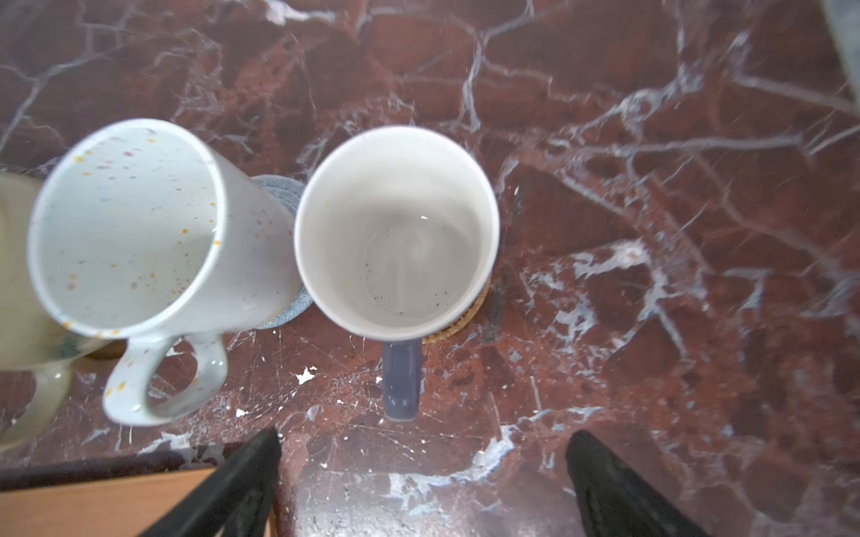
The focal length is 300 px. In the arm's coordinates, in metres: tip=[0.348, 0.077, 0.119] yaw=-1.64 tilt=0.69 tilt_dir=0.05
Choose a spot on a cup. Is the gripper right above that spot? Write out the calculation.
Cup: pixel (365, 194)
Going straight down, the gripper lands at: (432, 389)
Error right in the image ≈ -0.030 m
Error up in the image ≈ 0.099 m
Image right, in the arm's axes = (cos(yaw), sin(yaw)) = (cos(-1.64), sin(-1.64)) = (-0.069, -0.998)
Image up, in the arm's axes = (-sin(yaw), cos(yaw)) = (0.998, -0.069)
Move = error right × image right + error up × image up = -0.030 × (-0.069, -0.998) + 0.099 × (0.998, -0.069) = (0.101, 0.023) m
Goal = tip + move = (0.348, 0.077) + (0.101, 0.023) = (0.449, 0.100) m
Distance to move = √(0.101² + 0.023²) = 0.104 m
Lined up (within 0.02 m)? 0.104 ≥ 0.02, so no
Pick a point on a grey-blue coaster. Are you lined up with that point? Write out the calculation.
Grey-blue coaster: pixel (285, 189)
Going straight down, the gripper lands at: (432, 389)
Error right in the image ≈ -0.112 m
Error up in the image ≈ 0.139 m
Image right, in the arm's axes = (cos(yaw), sin(yaw)) = (cos(-1.64), sin(-1.64)) = (-0.069, -0.998)
Image up, in the arm's axes = (-sin(yaw), cos(yaw)) = (0.998, -0.069)
Move = error right × image right + error up × image up = -0.112 × (-0.069, -0.998) + 0.139 × (0.998, -0.069) = (0.146, 0.102) m
Goal = tip + move = (0.348, 0.077) + (0.146, 0.102) = (0.494, 0.179) m
Distance to move = √(0.146² + 0.102²) = 0.178 m
Lined up (within 0.02 m)? 0.178 ≥ 0.02, so no
